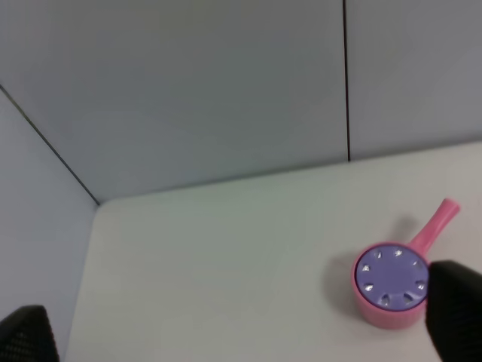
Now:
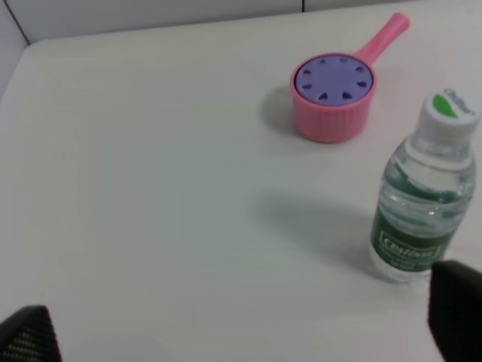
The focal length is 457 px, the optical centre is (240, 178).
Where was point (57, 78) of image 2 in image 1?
[128, 245]
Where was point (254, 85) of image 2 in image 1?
[311, 253]
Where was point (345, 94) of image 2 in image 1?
[405, 295]
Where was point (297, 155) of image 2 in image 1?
[361, 344]
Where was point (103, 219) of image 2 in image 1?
out of view
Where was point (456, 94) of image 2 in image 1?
out of view
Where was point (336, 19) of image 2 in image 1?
[384, 167]
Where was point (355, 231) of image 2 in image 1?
out of view
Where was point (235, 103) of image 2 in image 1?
[295, 276]
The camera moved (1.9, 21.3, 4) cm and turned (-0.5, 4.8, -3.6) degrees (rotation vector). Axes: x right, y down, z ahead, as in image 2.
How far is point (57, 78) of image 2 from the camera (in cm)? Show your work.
In image 1: (128, 245)
Lens distortion: small
Without the rotation = (128, 245) rotated by (0.5, -4.8, 3.6) degrees = (83, 234)
Disparity in y = 234 - 78 = 156 px
Pixels from centre = 234 - 178 = 56 px
Depth = (focal length × move down - pixels from centre × move ahead) / disparity = (457 × 21.3 - 56 × 4) / 156 = (9734.1 - 224) / 156 = 9510.1 / 156 = 61.0 cm
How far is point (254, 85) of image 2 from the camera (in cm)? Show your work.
In image 1: (311, 253)
Lens distortion: small
Without the rotation = (311, 253) rotated by (0.5, -4.8, 3.6) degrees = (268, 251)
Disparity in y = 251 - 85 = 166 px
Pixels from centre = 251 - 178 = 73 px
Depth = (focal length × move down - pixels from centre × move ahead) / disparity = (457 × 21.3 - 73 × 4) / 166 = (9734.1 - 292) / 166 = 9442.1 / 166 = 56.9 cm
